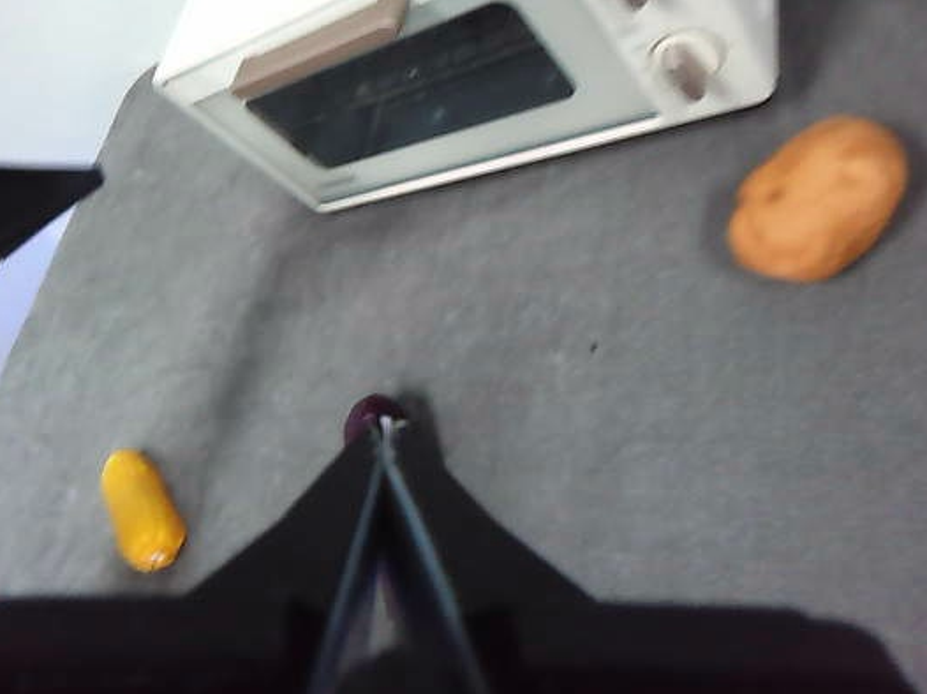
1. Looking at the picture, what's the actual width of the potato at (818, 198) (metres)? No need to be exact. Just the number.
0.07
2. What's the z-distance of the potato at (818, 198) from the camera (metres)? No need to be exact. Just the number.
0.38
